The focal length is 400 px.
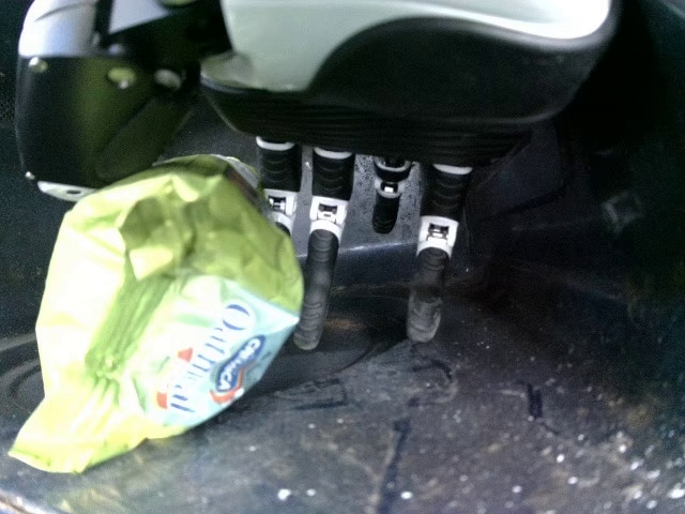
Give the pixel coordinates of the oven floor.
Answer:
[483, 427]

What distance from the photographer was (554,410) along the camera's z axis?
56mm
